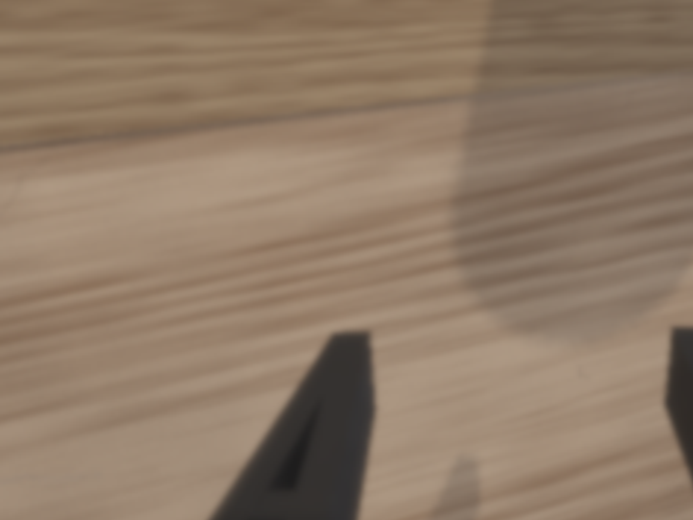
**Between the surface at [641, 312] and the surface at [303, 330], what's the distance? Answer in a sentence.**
Taking depth into account, the surface at [641, 312] and the surface at [303, 330] are 71mm apart.

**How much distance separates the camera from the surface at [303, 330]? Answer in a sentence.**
From the viewpoint of this photo, the surface at [303, 330] is 143mm away.

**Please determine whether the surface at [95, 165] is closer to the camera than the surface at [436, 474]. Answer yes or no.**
yes

